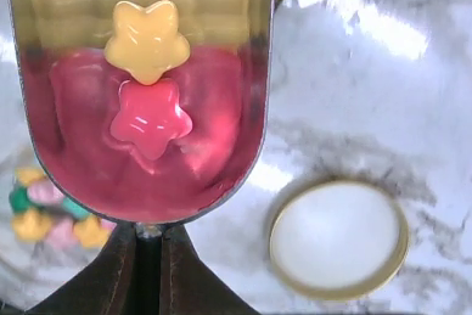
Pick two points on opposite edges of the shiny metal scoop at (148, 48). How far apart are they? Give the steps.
Real span ≈ 6.0 cm
Edges: (17, 48), (269, 48)
Span in the image = 269 - 17 = 252 px
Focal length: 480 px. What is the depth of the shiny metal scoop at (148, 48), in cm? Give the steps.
Distance from the camera = focal length × real span / span in the image = 480 × 6.0 / 252 = 11.4 cm
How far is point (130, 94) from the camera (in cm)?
11.4
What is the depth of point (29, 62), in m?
0.112
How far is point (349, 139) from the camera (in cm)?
28.0
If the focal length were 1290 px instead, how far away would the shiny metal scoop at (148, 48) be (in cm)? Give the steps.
Distance from the camera = focal length × real span / span in the image = 1290 × 6.0 / 252 = 30.7 cm
